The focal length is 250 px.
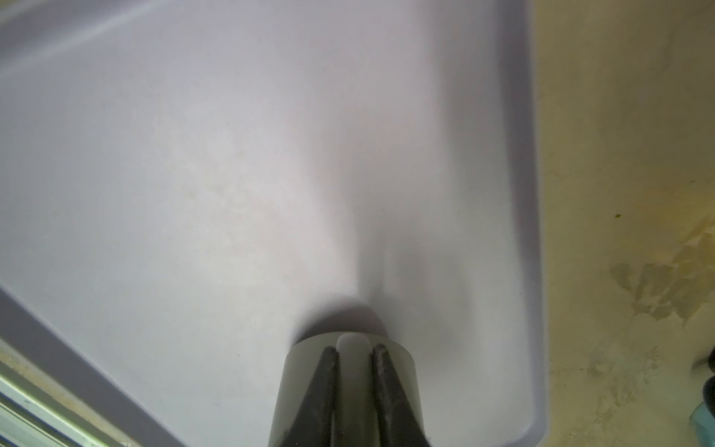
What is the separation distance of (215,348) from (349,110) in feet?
0.487

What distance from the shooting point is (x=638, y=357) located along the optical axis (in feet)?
0.749

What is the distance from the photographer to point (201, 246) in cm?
12.7

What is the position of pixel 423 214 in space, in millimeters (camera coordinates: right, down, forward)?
(39, -4, 139)

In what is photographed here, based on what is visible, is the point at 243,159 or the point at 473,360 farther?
the point at 473,360

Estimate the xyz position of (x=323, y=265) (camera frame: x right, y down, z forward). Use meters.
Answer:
(-0.017, 0.023, 0.141)

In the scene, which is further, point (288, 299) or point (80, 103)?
point (288, 299)

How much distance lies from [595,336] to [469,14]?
0.249 metres

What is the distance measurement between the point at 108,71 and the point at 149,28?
2.3cm

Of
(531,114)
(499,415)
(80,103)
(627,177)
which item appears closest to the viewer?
(80,103)

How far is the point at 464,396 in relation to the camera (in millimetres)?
206

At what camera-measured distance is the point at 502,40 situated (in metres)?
0.113

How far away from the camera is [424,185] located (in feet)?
0.436

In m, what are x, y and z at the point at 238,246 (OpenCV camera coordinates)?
(-0.059, 0.012, 0.130)

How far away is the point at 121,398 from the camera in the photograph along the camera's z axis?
155mm

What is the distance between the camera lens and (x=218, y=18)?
0.096m

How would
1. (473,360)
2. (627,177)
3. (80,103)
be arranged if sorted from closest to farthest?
(80,103)
(627,177)
(473,360)

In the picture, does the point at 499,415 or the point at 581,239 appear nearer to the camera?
the point at 581,239

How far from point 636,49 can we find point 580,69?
0.098 feet

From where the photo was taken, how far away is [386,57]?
0.109 m

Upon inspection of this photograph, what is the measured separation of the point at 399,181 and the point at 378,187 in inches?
0.44

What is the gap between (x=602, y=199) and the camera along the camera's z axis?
0.157 m
